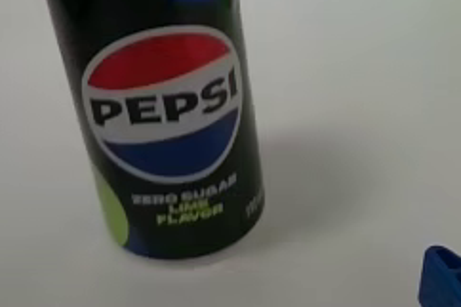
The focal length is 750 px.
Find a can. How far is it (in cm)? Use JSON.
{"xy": [143, 6], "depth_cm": 18.2}
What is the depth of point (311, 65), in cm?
31.1
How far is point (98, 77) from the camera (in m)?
0.195
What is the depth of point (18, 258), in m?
0.237
